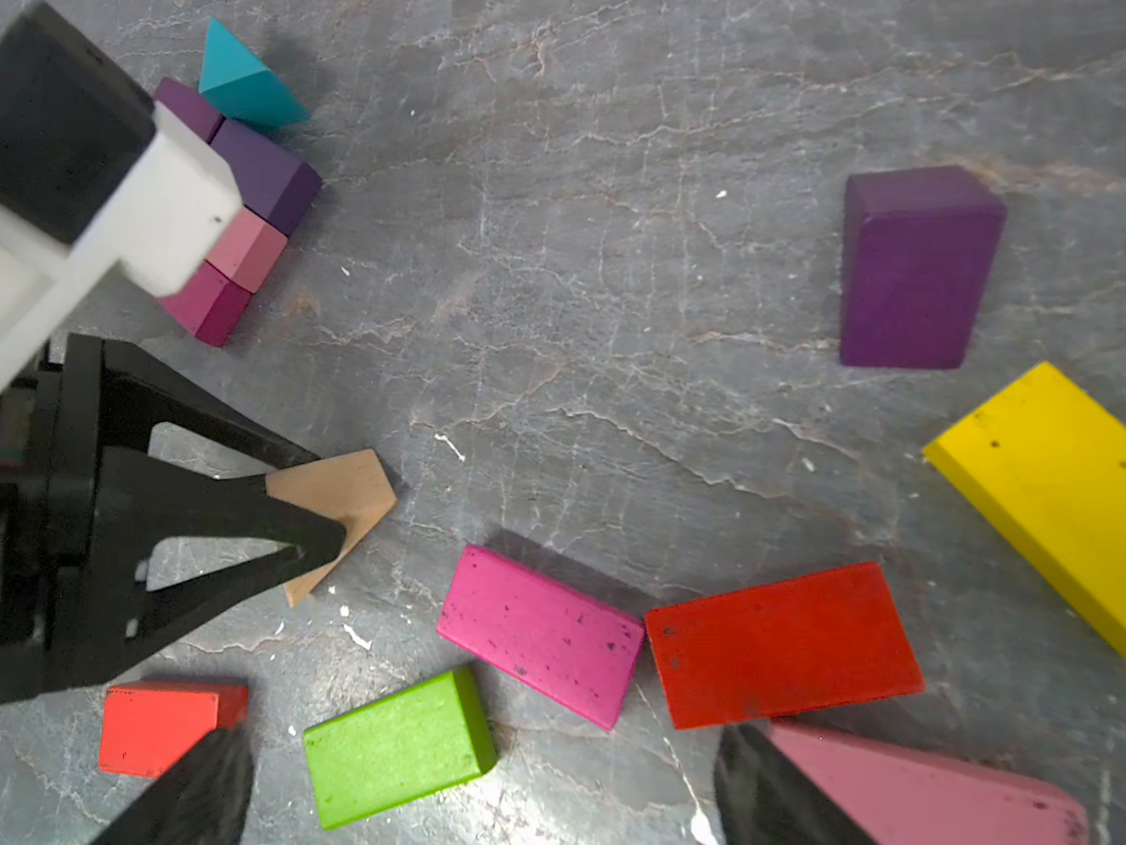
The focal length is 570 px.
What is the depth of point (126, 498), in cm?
13.4
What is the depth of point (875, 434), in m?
0.161
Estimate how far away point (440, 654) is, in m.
0.197
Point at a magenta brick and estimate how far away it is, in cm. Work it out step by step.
Pixel: (542, 631)
Edge pixels: (448, 593), (631, 678)
Size in the image = sqrt((631 - 448)**2 + (678 - 593)**2) = 202 px
Actual size ~ 5.9 cm
Depth = focal length * actual size / size in the image = 570 * 5.9 / 202 = 16.6 cm
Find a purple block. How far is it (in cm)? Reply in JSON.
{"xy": [921, 216], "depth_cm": 14.2}
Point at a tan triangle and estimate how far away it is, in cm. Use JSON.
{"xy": [339, 486], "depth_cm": 20.6}
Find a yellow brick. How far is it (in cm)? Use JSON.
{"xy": [1012, 447], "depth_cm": 13.7}
